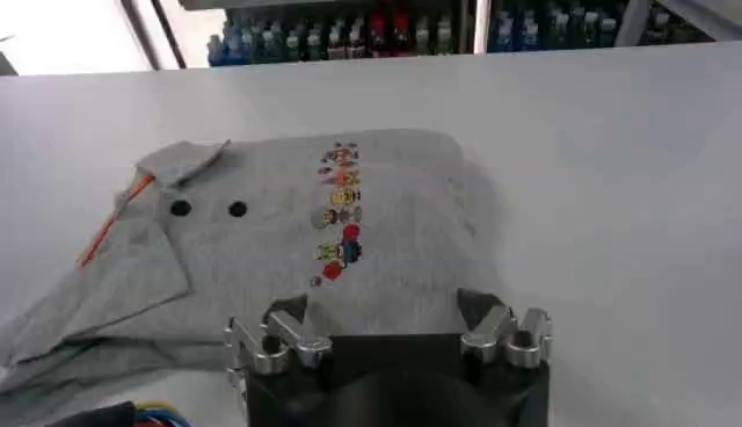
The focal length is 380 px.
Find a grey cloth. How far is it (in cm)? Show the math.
Pixel: (369, 201)
Edges: (55, 290), (491, 202)
Size in pixels = √((491 - 55)² + (290 - 202)²) = 445 px
Physical size ≈ 31.0 cm
Distance = focal length × physical size / size in pixels = 380 × 31.0 / 445 = 26.5 cm
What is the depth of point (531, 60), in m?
0.485
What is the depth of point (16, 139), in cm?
45.7
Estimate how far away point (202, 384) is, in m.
0.220
